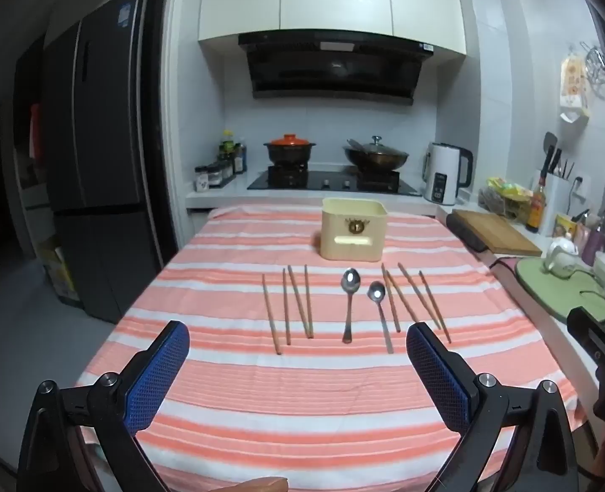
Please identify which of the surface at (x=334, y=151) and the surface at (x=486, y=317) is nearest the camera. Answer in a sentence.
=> That's the surface at (x=486, y=317).
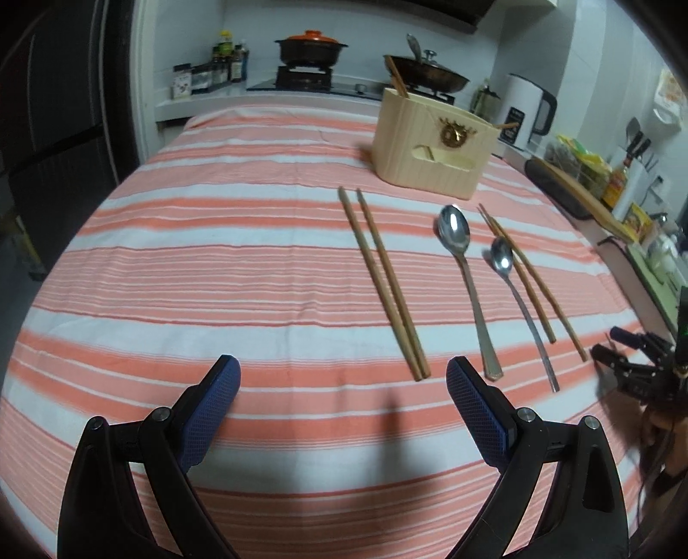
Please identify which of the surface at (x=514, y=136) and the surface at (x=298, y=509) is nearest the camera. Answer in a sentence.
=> That's the surface at (x=298, y=509).
